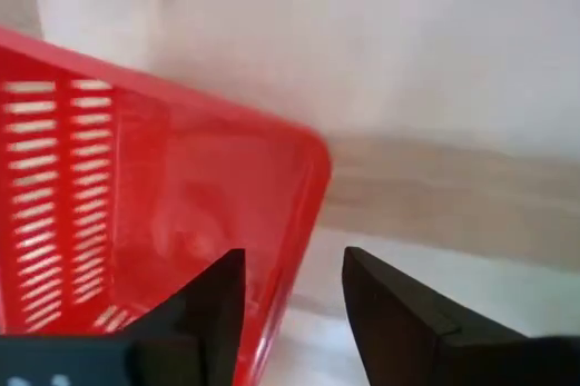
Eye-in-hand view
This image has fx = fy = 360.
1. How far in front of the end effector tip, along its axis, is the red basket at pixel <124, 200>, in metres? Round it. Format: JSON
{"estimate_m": 0.05}
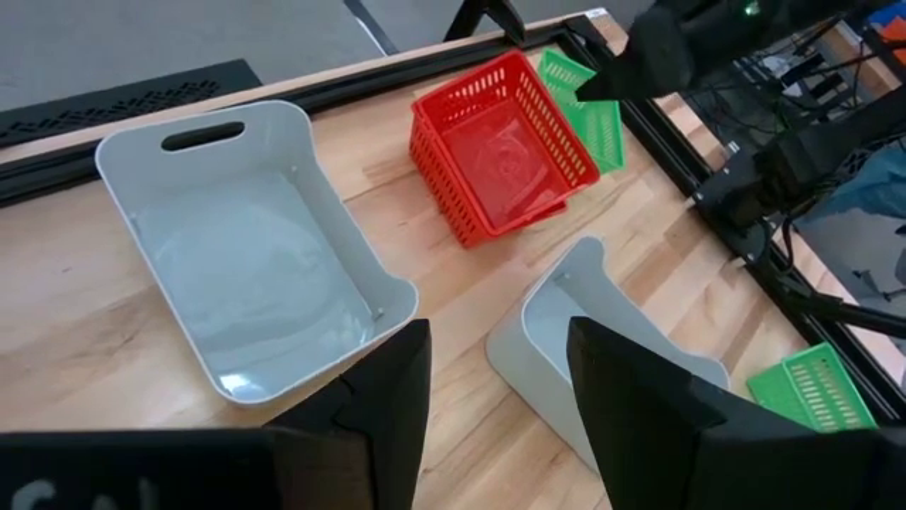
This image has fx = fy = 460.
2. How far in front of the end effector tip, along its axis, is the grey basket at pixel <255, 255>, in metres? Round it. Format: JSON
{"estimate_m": 0.25}
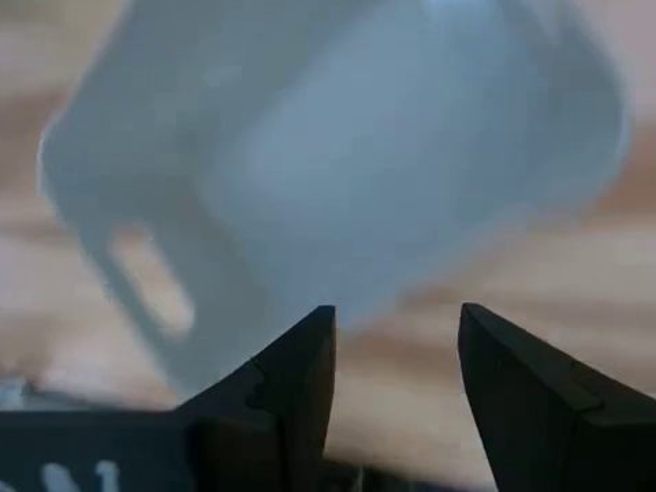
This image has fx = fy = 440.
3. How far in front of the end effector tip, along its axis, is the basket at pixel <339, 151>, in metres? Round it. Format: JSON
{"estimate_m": 0.13}
